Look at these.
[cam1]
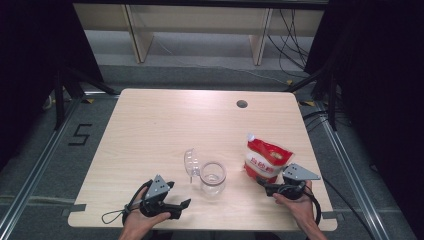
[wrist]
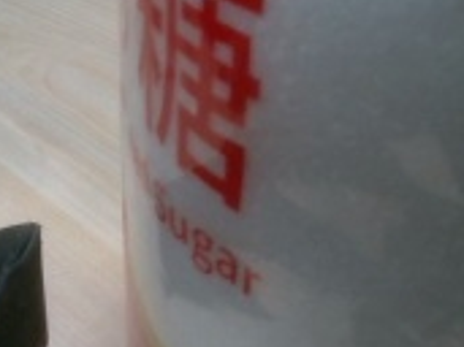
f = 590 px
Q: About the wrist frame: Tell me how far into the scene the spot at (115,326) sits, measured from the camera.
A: 16.3 centimetres.
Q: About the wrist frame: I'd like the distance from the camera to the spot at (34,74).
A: 29.8 centimetres.
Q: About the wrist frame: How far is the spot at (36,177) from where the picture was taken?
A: 22.3 centimetres.
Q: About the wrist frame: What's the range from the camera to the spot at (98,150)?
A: 24.0 centimetres.
